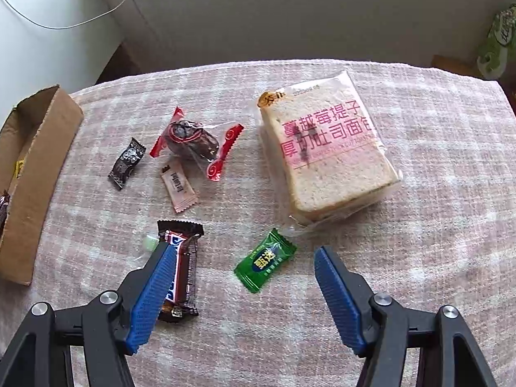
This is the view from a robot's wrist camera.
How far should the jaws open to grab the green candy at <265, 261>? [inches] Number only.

0.9

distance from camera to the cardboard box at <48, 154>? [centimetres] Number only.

24.4

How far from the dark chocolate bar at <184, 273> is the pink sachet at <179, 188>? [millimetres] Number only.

76

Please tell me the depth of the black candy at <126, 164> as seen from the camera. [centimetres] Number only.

23.7

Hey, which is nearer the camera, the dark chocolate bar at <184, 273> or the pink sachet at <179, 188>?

dark chocolate bar

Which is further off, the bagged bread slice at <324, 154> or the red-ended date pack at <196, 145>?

red-ended date pack

